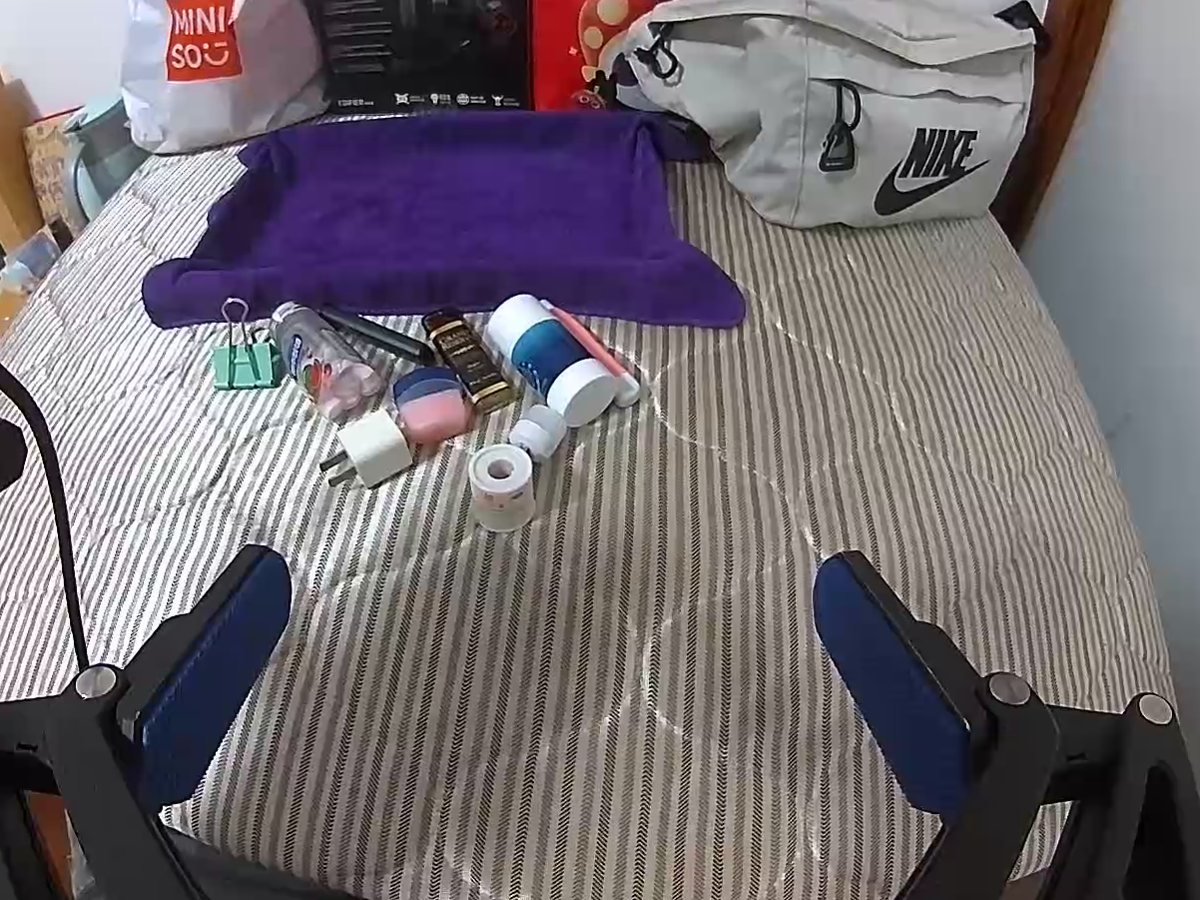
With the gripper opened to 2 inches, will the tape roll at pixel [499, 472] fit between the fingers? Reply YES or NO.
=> YES
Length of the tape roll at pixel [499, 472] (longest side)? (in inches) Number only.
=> 1.6
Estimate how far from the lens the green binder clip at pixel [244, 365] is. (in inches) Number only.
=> 13.4
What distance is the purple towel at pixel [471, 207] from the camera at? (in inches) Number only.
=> 17.7
